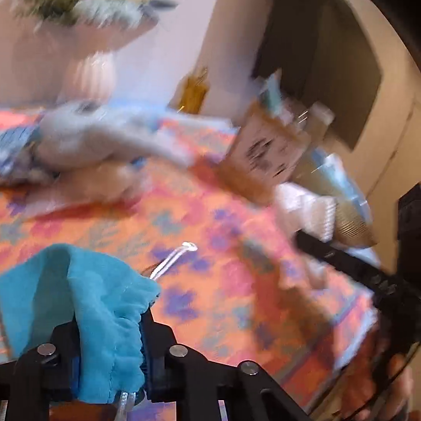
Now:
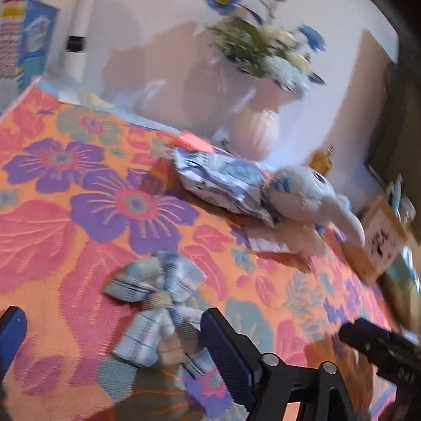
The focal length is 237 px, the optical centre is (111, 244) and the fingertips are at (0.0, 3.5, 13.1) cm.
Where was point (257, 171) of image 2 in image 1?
[22, 132]
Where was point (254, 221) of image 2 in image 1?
[31, 184]
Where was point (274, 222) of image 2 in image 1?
[53, 178]
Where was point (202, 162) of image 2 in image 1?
out of view
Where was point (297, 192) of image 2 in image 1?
[47, 138]
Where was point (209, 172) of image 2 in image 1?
out of view
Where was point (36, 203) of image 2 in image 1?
out of view
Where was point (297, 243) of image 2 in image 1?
[85, 190]
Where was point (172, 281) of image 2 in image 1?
out of view
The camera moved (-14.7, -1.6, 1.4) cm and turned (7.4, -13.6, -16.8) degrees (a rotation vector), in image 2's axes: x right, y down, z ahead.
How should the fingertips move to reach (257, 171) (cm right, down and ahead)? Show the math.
Match in image 1: (22, 132)
Lens distortion: too large to triangulate
Estimated depth ≈ 19.5 cm
Right of the camera ≈ 14.5 cm
Down from the camera ≈ -7.3 cm
From the fingertips = (right, down, depth) − fingertips = (14.5, -7.3, 19.5) − (0.0, 3.5, 13.1) = (14.5, -10.8, 6.4) cm
Between the fingers? no
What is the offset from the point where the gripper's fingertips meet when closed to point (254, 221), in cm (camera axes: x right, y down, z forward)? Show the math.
Match in image 1: (31, 184)
Lens distortion: too large to triangulate
Estimated depth ≈ 20.7 cm
Right of the camera ≈ 14.5 cm
Down from the camera ≈ -2.3 cm
From the fingertips = (right, down, depth) − fingertips = (14.5, -2.3, 20.7) − (0.0, 3.5, 13.1) = (14.5, -5.8, 7.6) cm
Between the fingers? no
